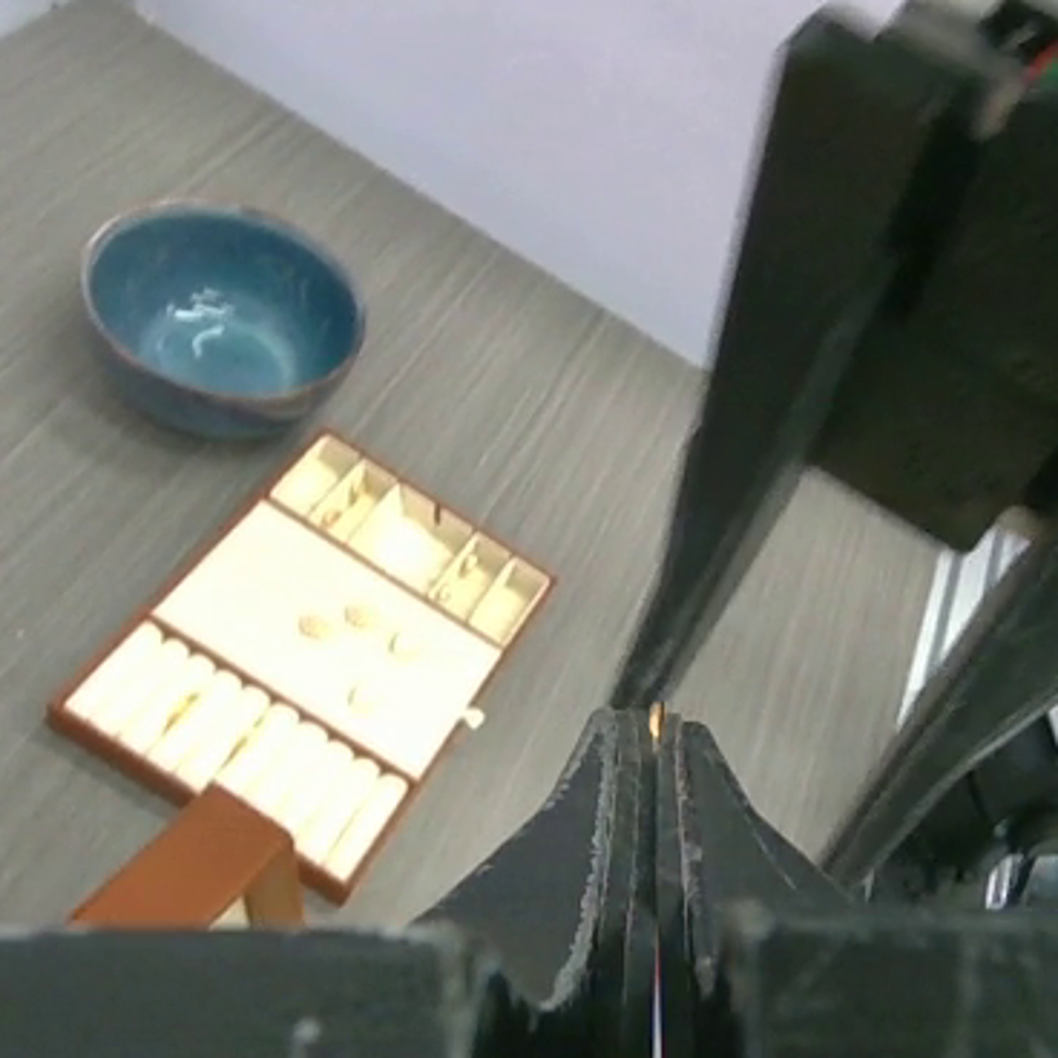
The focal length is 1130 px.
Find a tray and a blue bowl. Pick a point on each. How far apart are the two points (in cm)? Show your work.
Tray: pixel (323, 645), depth ≈ 55.6 cm
Blue bowl: pixel (228, 320), depth ≈ 63.8 cm
Difference across the image ≈ 19.7 cm
Depth difference = 63.8 − 55.6 = 8.2 cm
Distance = √(difference across the image² + depth difference²) = √(19.7² + 8.2²) = 21.3 cm
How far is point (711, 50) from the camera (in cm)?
70.4
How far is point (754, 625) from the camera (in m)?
0.714
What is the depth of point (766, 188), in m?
0.157
